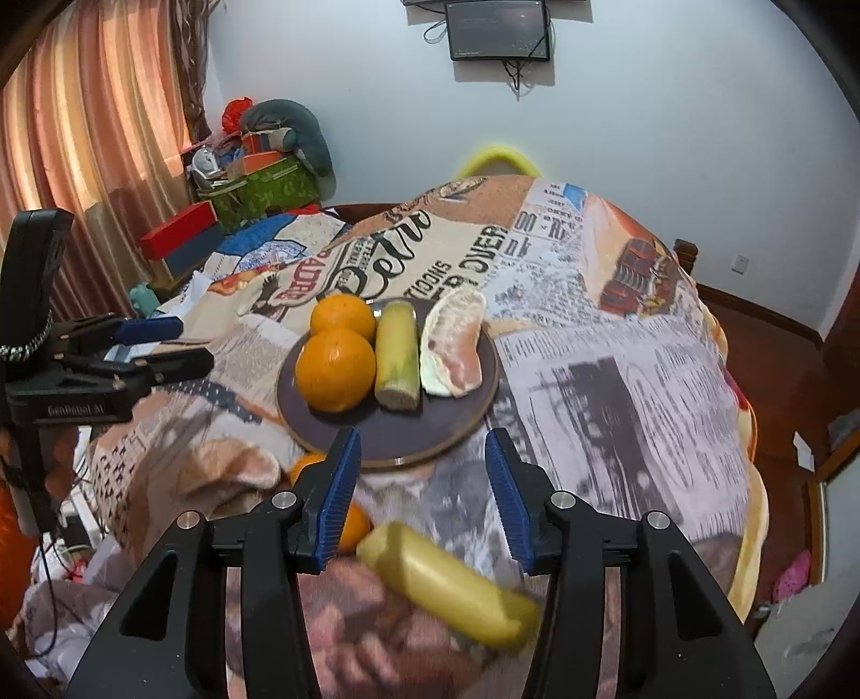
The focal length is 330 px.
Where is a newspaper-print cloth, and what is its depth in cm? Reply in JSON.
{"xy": [616, 394], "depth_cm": 25.4}
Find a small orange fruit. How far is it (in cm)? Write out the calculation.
Position in the image: (344, 309)
Opposite edges: (312, 312), (375, 319)
Size in pixels = sqrt((375 - 312)^2 + (319 - 312)^2) = 63 px
True size ≈ 5.9 cm
Distance from the camera = focal length * true size / size in pixels = 330 * 5.9 / 63 = 30.9 cm
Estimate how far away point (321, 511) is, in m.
0.074
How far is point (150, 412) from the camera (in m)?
0.279
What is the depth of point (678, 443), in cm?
21.7
